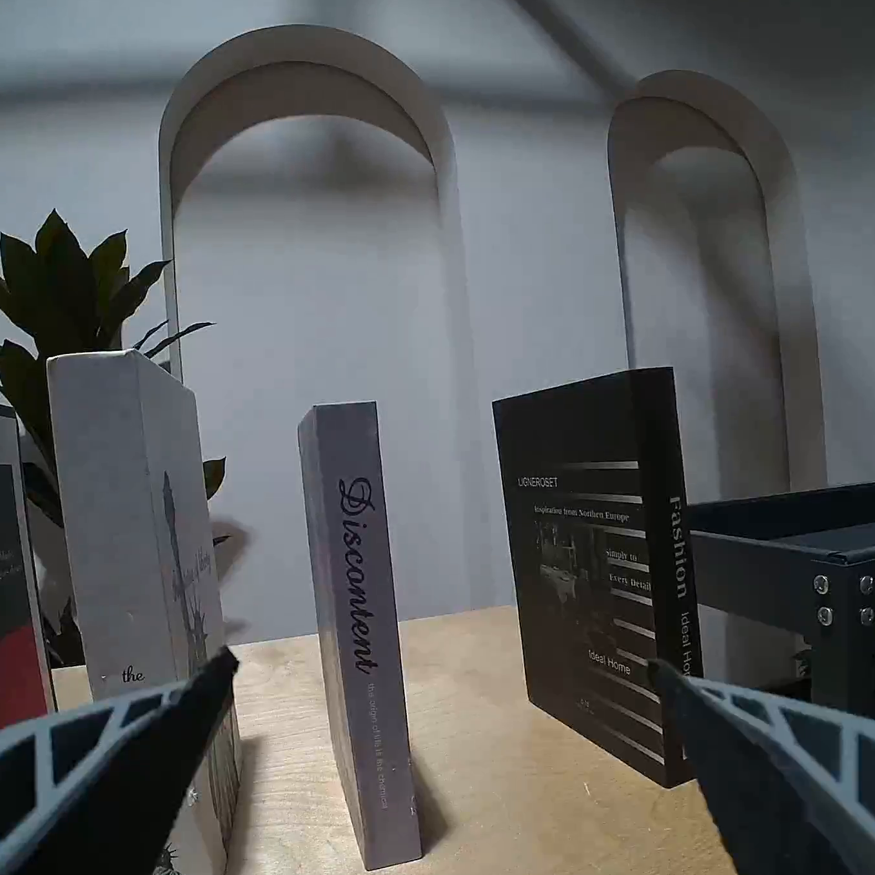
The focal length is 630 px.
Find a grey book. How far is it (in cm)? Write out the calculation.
Pixel: (346, 514)
Opposite edges: (335, 405), (382, 866)
Apparent span = sqrt((382 - 335)^2 + (866 - 405)^2) = 463 px
Physical span ≈ 23.8 cm
Distance = focal length * physical span / apparent span = 630 * 23.8 / 463 = 32.4 cm
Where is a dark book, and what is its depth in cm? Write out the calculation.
Pixel: (593, 448)
Opposite edges: (582, 381), (621, 758)
Apparent span = sqrt((621 - 582)^2 + (758 - 381)^2) = 379 px
Physical span ≈ 24.6 cm
Distance = focal length * physical span / apparent span = 630 * 24.6 / 379 = 40.9 cm
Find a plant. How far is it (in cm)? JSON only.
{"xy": [71, 296], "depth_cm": 118.9}
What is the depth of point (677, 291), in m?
2.15
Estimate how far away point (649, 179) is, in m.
2.10
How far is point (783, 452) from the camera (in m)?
2.29
